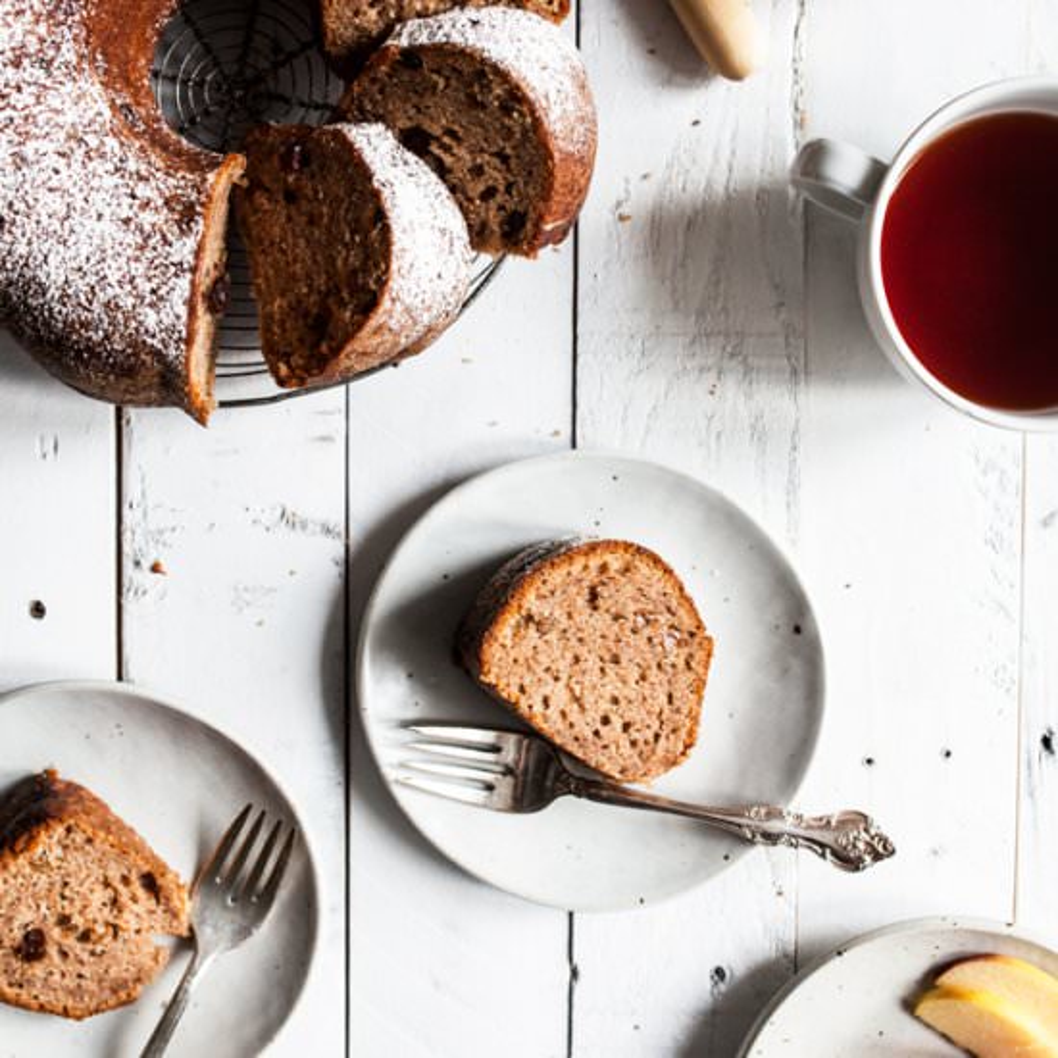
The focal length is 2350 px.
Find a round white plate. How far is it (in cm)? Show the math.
Pixel: (735, 691)
Opposite edges: (397, 549), (789, 799)
Size in the image = sqrt((789 - 397)^2 + (799 - 549)^2) = 465 px
Actual size: about 16.8 cm
Depth = focal length * actual size / size in the image = 2350 * 16.8 / 465 = 84.9 cm
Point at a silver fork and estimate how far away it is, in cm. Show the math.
Pixel: (549, 781)
Opposite edges: (410, 747), (895, 851)
Size in the image = sqrt((895 - 410)^2 + (851 - 747)^2) = 496 px
Actual size: about 17.7 cm
Depth = focal length * actual size / size in the image = 2350 * 17.7 / 496 = 83.9 cm
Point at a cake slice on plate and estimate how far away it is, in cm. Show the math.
Pixel: (595, 653)
Opposite edges: (497, 574), (695, 737)
Size in the image = sqrt((695 - 497)^2 + (737 - 574)^2) = 256 px
Actual size: about 9.1 cm
Depth = focal length * actual size / size in the image = 2350 * 9.1 / 256 = 83.5 cm
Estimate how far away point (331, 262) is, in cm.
76.5
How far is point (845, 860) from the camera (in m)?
0.851
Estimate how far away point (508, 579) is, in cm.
82.1
